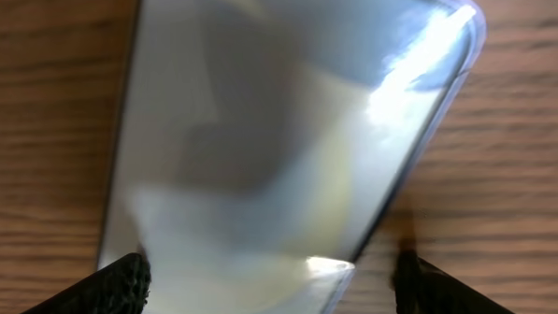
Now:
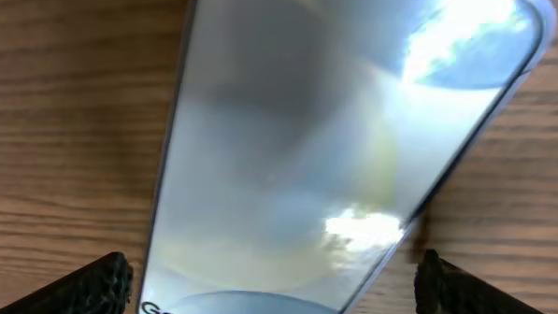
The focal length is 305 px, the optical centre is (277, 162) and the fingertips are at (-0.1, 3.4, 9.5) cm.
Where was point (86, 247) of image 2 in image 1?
[61, 269]
